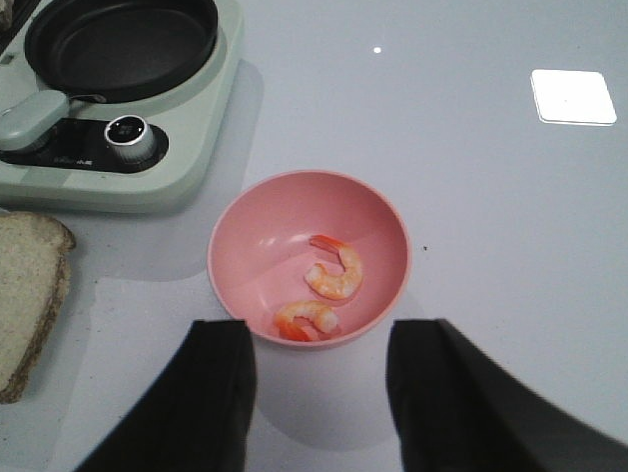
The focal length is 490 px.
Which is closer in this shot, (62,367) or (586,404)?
(586,404)

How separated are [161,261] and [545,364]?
29.2cm

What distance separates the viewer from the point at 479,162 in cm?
43.3

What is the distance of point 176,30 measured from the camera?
46.8 centimetres

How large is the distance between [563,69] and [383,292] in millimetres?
334

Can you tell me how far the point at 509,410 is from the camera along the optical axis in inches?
3.05

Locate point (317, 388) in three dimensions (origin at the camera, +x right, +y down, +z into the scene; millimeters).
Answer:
(3, 103, 333)

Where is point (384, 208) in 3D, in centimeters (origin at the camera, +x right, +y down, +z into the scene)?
(5.0, -1.9, 34.3)

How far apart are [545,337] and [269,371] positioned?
0.19 m

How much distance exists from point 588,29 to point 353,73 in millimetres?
265

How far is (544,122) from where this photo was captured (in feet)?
1.50

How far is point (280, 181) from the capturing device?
35.8cm

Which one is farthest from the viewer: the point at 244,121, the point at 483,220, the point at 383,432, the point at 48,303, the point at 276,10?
the point at 276,10

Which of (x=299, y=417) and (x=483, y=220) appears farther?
(x=483, y=220)

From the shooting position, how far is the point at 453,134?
1.487 feet

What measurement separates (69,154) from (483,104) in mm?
370

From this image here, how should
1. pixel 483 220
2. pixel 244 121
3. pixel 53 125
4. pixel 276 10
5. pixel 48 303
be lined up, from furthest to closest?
pixel 276 10, pixel 244 121, pixel 483 220, pixel 53 125, pixel 48 303

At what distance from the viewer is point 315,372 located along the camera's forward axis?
1.111 ft

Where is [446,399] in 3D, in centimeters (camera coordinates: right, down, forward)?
(2.3, 2.9, 8.7)

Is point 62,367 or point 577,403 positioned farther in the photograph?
point 62,367

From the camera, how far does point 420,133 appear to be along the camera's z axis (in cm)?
45.5

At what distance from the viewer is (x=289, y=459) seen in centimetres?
31.0

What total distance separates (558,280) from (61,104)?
391 mm
